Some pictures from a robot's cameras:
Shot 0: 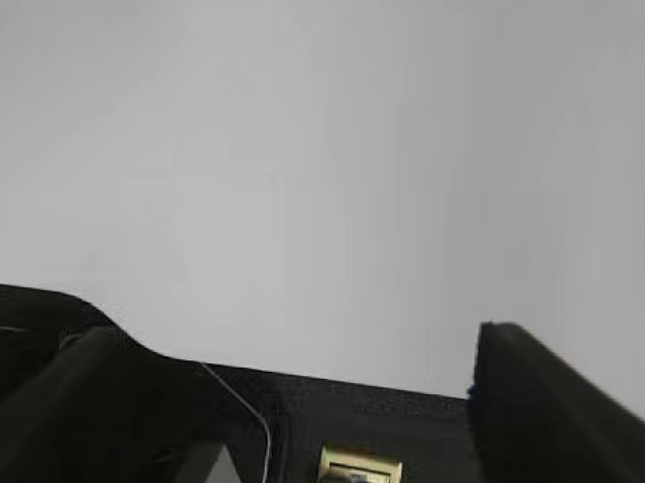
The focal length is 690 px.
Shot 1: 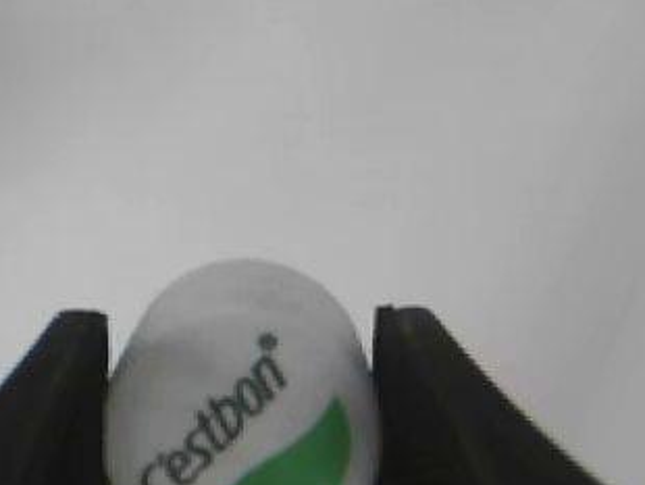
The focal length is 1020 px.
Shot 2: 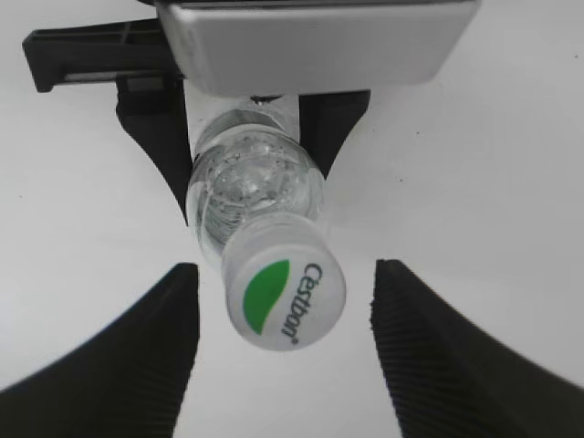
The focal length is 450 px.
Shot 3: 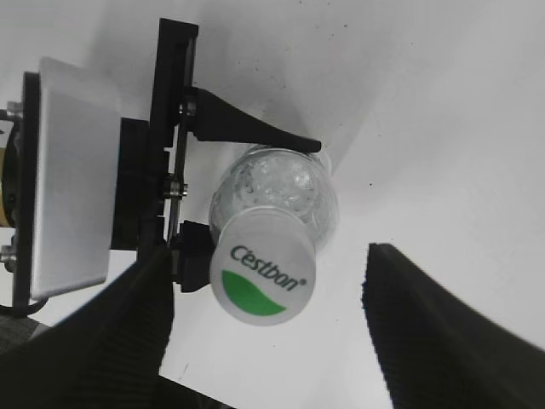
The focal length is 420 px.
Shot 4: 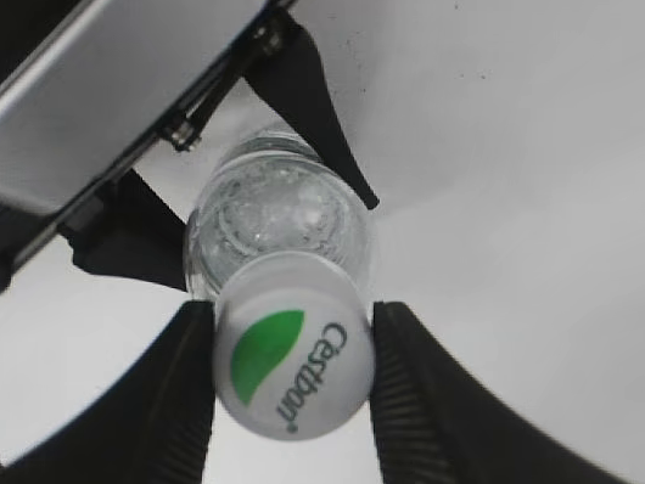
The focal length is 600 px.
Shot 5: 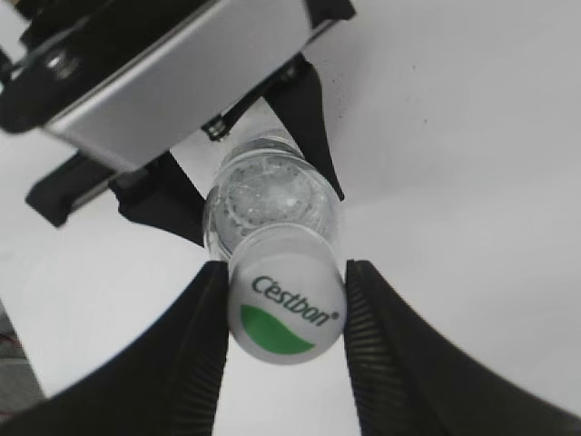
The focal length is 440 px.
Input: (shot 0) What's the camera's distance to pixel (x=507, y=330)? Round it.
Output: 11 centimeters
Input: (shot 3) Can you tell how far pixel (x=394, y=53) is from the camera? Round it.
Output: 27 centimeters
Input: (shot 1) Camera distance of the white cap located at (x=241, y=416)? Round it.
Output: 11 centimeters
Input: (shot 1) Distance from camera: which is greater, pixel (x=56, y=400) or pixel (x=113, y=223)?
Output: Pixel (x=113, y=223)
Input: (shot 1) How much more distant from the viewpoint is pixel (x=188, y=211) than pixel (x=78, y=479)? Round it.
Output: 24 centimeters
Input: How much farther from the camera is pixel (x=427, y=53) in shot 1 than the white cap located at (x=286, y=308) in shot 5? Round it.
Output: 22 centimeters
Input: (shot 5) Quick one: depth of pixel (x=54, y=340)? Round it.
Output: 30 centimeters
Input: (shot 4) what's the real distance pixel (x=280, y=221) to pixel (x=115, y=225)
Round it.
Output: 6 centimeters
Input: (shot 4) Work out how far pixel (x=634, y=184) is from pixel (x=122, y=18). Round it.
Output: 27 centimeters
